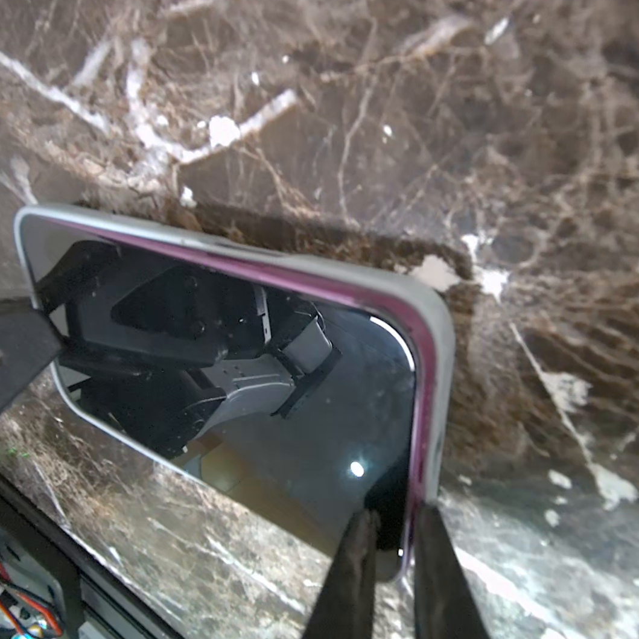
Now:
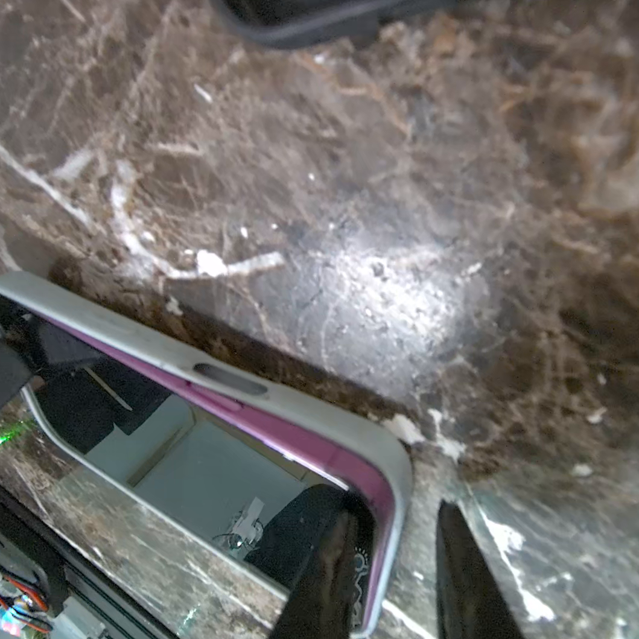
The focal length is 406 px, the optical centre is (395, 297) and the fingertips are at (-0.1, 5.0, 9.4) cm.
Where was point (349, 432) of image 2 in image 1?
[377, 276]
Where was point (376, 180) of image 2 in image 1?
out of view
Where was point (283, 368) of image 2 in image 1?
[300, 237]
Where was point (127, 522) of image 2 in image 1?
[144, 501]
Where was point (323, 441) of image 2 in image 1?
[349, 286]
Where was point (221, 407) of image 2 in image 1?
[234, 265]
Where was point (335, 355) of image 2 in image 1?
[354, 199]
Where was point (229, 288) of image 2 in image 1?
[242, 153]
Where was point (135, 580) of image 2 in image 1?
[153, 582]
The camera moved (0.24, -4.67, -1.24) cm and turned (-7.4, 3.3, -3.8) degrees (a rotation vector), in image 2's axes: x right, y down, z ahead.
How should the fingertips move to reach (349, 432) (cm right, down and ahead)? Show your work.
Same point in image 1: (377, 276)
Lens distortion: small
With the camera's turn undone = (377, 276) rotated by (7.4, -3.3, 3.8) degrees = (356, 221)
Parallax in y = 221 - 432 = -211 px
Pixels from centre = 221 - 297 = -76 px
Depth = (focal length * move down - pixels from centre * move ahead) / parallax = (406 * (-4.67) - (-76) * (-1.24)) / (-211) = (-1896.02 - 94.24) / (-211) = -1990.26 / (-211) = 9.4 cm
Right of the camera: about -1.1 cm
Down from the camera: about 2.9 cm
Offset = (right, down, depth) - fingertips = (-1.1, 2.9, 9.4) - (-0.1, 5.0, 9.4) = (-1.0, -2.1, 0.0) cm
Would closing now pinch that exact spot? no
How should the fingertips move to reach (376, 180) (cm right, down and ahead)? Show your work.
Same point in image 1: out of view, so can't triangulate
Depth: about 8.0 cm
Right of the camera = (x - centre x) * depth / focal length = (376 - 395) * 8.0 / 406 = -0.4 cm
Down from the camera = (y - centre y) * depth / focal length = (180 - 297) * 8.0 / 406 = -2.3 cm
Offset = (right, down, depth) - fingertips = (-0.4, -2.3, 8.0) - (-0.1, 5.0, 9.4) = (-0.3, -7.3, -1.4) cm
Would closing now pinch that exact spot? no
